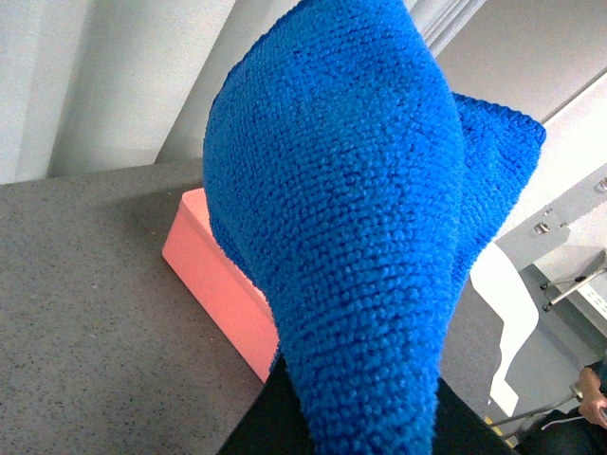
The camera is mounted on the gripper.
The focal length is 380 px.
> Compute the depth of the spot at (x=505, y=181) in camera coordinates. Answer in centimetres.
10.7
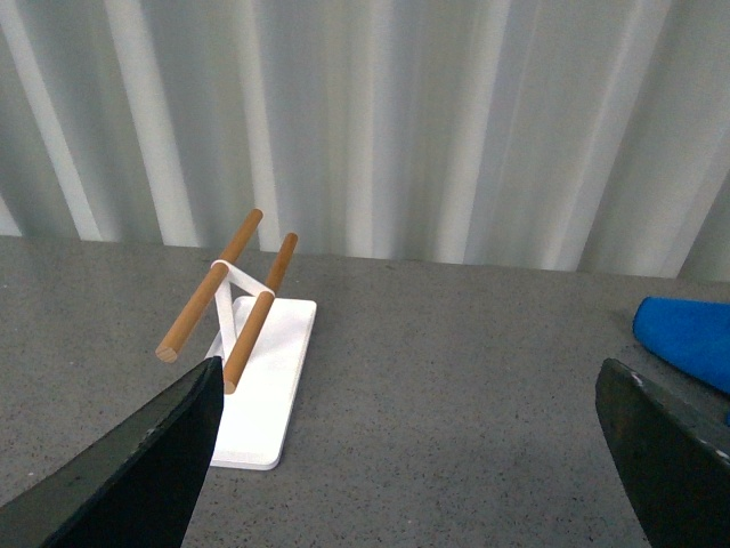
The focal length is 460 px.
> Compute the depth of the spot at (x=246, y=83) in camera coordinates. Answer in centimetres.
57.8
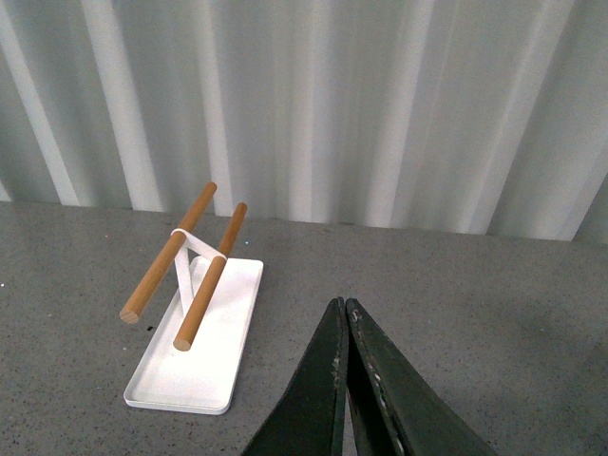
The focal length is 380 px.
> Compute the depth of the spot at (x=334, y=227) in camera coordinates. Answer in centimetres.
68.6
